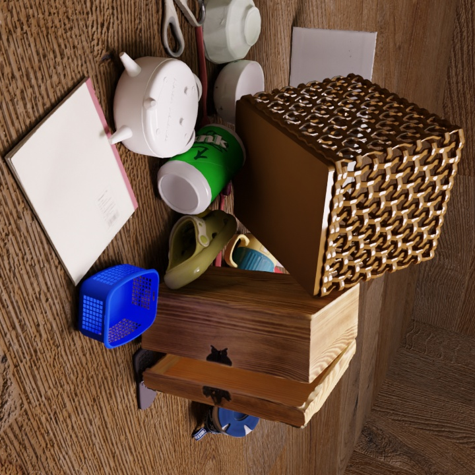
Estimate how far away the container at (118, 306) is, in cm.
81.3
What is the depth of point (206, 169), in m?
0.854
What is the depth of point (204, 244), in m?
0.908
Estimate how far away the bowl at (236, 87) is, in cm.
97.1
